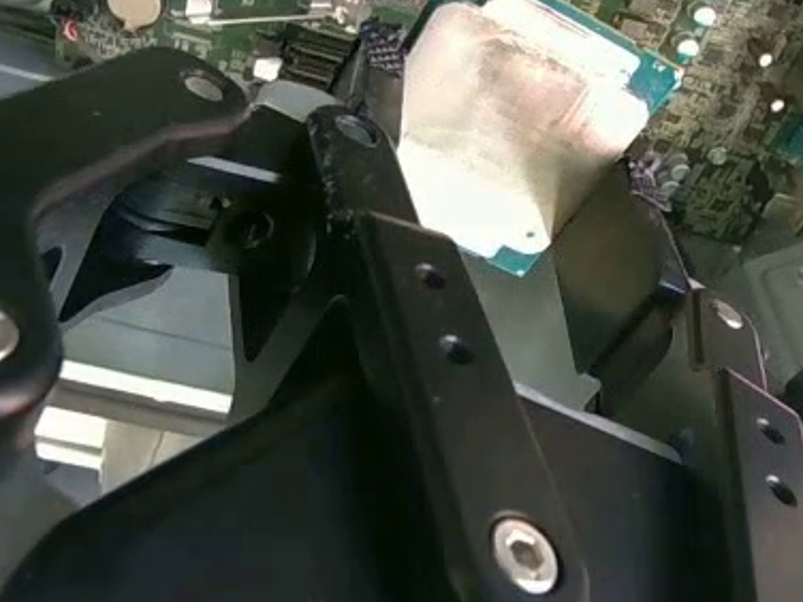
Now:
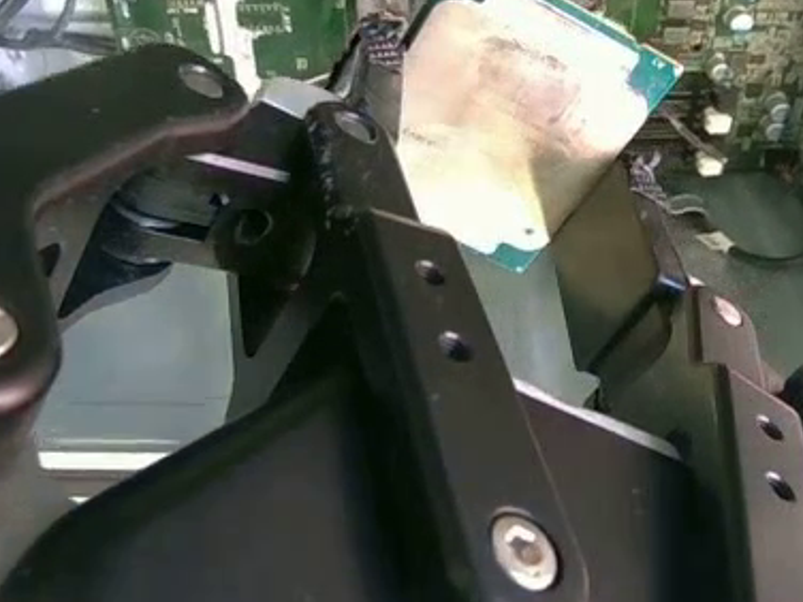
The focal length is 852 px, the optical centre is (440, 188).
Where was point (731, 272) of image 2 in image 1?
hidden
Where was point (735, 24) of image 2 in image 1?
hidden
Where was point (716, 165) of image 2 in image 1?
hidden
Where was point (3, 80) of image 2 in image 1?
out of view
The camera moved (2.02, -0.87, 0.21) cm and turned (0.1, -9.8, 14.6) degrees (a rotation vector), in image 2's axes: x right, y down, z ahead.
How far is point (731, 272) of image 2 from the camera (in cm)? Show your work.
In image 1: hidden, so can't triangulate
Estimated depth ≈ 31.1 cm
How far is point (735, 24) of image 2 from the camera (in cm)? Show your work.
In image 1: hidden, so can't triangulate
Estimated depth ≈ 30.7 cm
